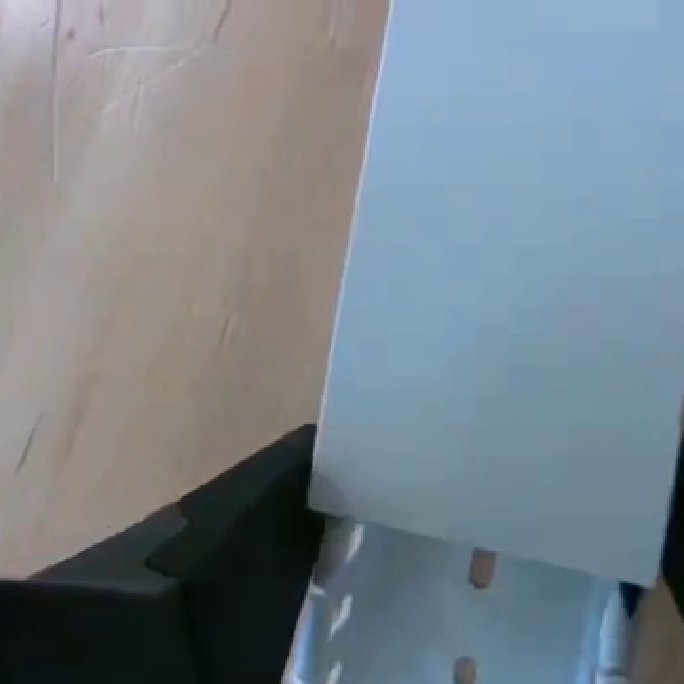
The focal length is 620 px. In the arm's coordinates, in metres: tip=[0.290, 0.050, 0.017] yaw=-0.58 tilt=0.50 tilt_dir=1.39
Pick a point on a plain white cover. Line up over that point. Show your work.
Plain white cover: at (498, 447)
Where the gripper would land: (478, 454)
Gap right in the picture ≈ 0.006 m
Gap up in the picture ≈ 0.003 m
Picture right, in the arm's axes = (cos(yaw), sin(yaw)) = (cos(-0.58), sin(-0.58)) = (0.836, -0.548)
Picture up, in the arm's axes = (-sin(yaw), cos(yaw)) = (0.548, 0.836)
Move = gap right × picture right + gap up × picture up = 0.006 × (0.836, -0.548) + 0.003 × (0.548, 0.836) = (0.007, -0.001) m
Goal = tip + move = (0.290, 0.050) + (0.007, -0.001) = (0.297, 0.049) m
Length of the move = √(0.007² + (-0.001)²) = 0.007 m
Already lined up (within 0.02 m)? 0.007 < 0.02, so yes
